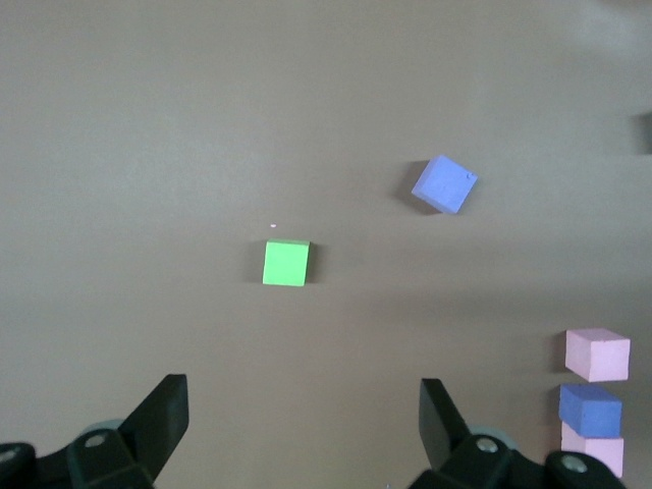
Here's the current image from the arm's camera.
<question>Find the distance between point x=616, y=288 and the camera.</question>
<answer>It's roughly 64.2 centimetres from the lens.</answer>
<question>Camera distance of point x=418, y=369?</question>
<answer>Its depth is about 64.5 centimetres.</answer>
<question>How far back from the lens is point x=202, y=321?</question>
<answer>Point x=202, y=321 sits about 62.8 centimetres away.</answer>
<question>What's the depth to point x=308, y=36?</question>
<answer>Its depth is about 59.1 centimetres.</answer>
<question>What's the z-distance of point x=588, y=332 from the camera?</question>
<answer>Its depth is about 63.0 centimetres.</answer>
<question>What depth does the camera see point x=284, y=128 at?</question>
<answer>Estimated at 60.3 centimetres.</answer>
<question>So how far is point x=418, y=369 from point x=284, y=128?</question>
<answer>Around 43.9 centimetres, point to point.</answer>
